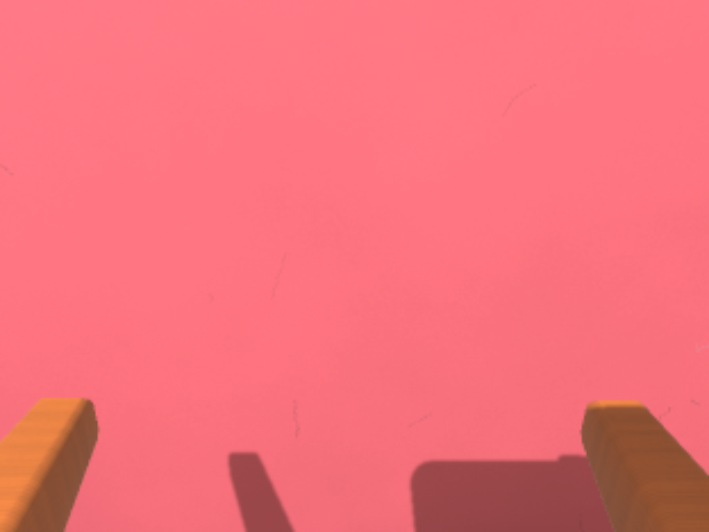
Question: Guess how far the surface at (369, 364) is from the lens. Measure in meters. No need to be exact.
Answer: 0.16 m

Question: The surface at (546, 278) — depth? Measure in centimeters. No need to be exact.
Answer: 15 cm

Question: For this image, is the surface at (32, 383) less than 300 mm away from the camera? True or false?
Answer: true

